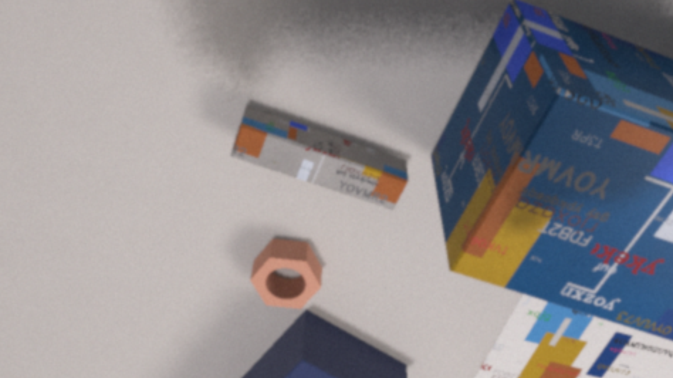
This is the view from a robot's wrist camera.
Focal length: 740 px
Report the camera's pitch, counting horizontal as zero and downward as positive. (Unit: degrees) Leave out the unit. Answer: 58
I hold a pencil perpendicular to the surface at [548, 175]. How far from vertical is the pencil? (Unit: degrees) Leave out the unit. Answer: 0
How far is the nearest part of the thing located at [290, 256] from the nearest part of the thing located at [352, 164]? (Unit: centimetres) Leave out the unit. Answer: 3.7
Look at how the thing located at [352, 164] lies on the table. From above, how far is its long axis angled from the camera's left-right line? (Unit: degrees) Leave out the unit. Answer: 21
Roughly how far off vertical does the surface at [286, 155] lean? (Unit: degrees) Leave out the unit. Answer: 90
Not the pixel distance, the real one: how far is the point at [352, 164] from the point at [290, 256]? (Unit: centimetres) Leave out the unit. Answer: 5.3
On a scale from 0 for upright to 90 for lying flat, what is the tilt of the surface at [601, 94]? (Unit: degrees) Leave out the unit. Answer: 0
